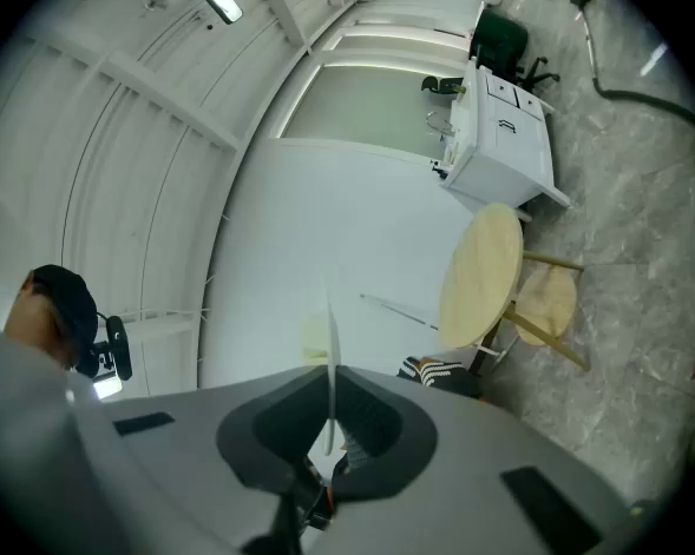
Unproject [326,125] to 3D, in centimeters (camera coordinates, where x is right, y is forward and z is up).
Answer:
(-19.4, 143.6, 148.6)

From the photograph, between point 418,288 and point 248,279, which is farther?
point 248,279

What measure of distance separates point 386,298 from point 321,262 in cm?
56.6

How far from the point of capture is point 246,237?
149.9 cm

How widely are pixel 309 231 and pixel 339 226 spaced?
243mm

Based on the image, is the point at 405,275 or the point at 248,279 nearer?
the point at 405,275

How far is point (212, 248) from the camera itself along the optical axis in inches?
62.18

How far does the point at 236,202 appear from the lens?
1515mm

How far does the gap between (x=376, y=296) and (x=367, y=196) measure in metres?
0.764

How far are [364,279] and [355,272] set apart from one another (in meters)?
0.081

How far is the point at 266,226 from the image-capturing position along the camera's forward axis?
4.781 feet

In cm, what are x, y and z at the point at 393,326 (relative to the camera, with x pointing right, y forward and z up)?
(34.4, 129.1, -36.9)

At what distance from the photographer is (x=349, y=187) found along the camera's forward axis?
1.322m

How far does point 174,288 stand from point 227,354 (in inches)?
34.22

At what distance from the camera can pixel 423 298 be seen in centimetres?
125.1

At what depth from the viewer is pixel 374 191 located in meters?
1.291

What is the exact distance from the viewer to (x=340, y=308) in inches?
53.39

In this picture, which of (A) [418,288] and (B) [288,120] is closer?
(A) [418,288]

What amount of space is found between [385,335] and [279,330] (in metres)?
0.897

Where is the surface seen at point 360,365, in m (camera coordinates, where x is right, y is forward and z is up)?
(0.107, 1.339, -0.705)

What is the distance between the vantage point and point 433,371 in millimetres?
964
